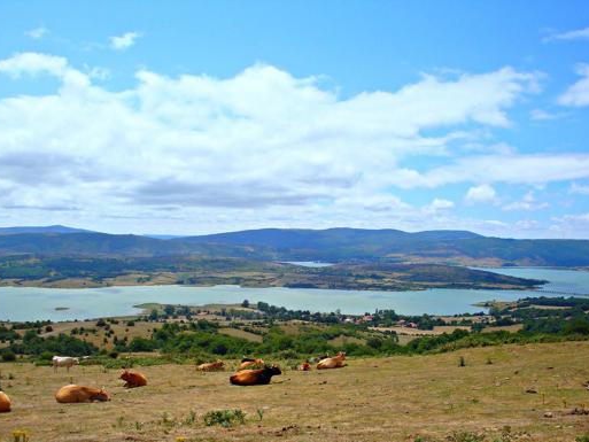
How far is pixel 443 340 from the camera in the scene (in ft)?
124

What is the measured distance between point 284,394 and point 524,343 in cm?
1571

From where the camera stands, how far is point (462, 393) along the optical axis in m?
15.9

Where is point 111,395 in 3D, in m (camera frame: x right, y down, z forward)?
(-5.89, 5.63, 17.78)

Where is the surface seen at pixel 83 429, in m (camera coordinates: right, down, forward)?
(-4.60, 4.56, 12.01)

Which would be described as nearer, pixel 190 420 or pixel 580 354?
pixel 190 420

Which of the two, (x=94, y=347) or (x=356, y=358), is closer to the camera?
(x=356, y=358)

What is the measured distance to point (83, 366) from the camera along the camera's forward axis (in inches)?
1107

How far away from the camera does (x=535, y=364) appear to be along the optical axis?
2080 centimetres

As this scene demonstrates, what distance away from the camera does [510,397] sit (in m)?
14.9

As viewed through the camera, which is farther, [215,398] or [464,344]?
[464,344]

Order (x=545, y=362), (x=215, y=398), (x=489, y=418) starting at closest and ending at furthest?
(x=489, y=418) → (x=215, y=398) → (x=545, y=362)

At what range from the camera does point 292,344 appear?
4843cm

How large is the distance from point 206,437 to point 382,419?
4.02m

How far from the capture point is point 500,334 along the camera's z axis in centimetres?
3356

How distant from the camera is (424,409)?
1372cm

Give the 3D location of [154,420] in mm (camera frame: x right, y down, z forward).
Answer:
(-3296, 4705, 12983)

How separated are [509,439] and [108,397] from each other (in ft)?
38.7

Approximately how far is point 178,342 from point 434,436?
43939 mm

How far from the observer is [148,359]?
101 feet

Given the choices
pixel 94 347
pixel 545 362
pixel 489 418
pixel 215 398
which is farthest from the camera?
pixel 94 347

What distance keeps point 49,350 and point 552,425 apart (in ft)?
165

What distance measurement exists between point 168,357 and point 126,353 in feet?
41.0
